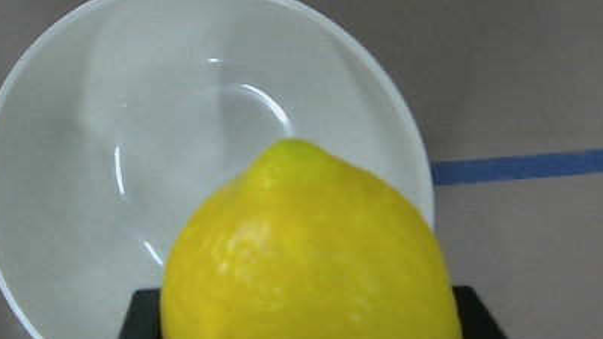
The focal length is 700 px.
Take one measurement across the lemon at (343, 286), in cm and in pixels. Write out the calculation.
Physical size: about 5.8 cm
Opposite edges: (163, 286), (449, 286)
Size in pixels = 449 - 163 = 286 px
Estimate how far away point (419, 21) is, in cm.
28.3
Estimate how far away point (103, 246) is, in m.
0.284
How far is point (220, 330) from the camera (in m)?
0.128
